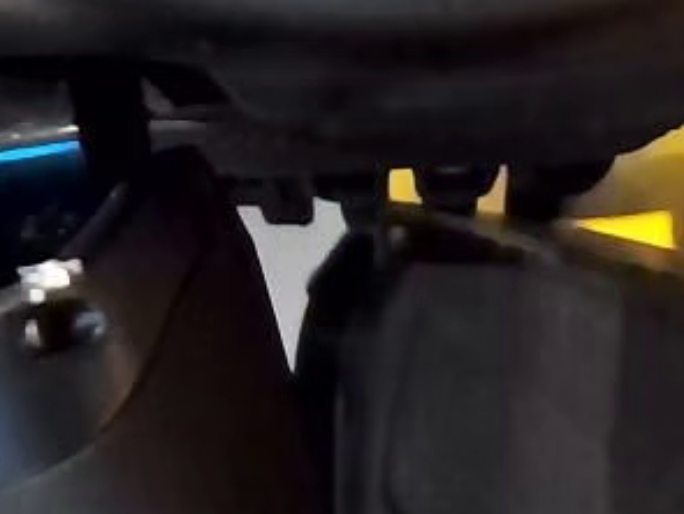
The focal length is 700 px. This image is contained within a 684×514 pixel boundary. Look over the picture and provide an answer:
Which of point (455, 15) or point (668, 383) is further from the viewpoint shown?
point (668, 383)

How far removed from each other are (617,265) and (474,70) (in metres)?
0.069

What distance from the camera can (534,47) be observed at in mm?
61

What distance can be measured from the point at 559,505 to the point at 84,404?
0.105 m

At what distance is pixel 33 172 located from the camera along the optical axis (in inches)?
2.49

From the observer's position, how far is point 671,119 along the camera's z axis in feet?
0.264

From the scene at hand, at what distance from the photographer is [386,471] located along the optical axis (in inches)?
6.68

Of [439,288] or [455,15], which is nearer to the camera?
[455,15]

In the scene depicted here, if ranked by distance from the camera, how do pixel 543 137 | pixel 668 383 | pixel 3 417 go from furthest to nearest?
pixel 668 383
pixel 543 137
pixel 3 417

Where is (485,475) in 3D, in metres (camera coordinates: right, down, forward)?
(0.029, 0.045, 0.142)

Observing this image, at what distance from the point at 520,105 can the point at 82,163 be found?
0.045 m

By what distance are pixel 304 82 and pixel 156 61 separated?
0.56 inches

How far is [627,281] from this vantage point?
12.0cm

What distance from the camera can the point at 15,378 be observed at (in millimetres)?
47

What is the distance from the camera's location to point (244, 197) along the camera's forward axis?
115 millimetres

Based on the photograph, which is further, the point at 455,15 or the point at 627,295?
the point at 627,295

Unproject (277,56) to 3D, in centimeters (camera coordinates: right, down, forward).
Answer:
(-0.6, -1.8, 6.2)

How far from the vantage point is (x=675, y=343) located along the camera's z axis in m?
0.113

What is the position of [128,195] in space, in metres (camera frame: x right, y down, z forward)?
(-0.019, -0.005, 0.063)

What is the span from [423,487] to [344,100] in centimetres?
11.0

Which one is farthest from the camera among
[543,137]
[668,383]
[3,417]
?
[668,383]

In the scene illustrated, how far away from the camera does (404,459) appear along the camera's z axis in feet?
0.536
